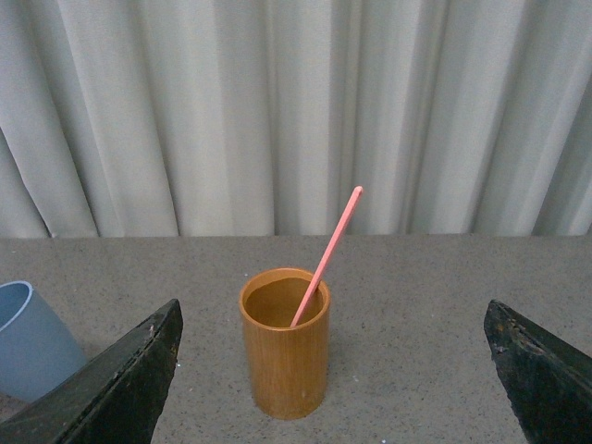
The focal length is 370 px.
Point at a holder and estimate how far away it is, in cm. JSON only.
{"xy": [285, 343], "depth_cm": 30.5}
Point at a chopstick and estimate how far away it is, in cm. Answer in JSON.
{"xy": [326, 258], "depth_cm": 33.0}
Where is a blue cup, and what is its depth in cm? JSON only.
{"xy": [28, 338], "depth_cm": 32.1}
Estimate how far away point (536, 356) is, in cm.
8.0
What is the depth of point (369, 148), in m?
0.619
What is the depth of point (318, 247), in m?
0.620
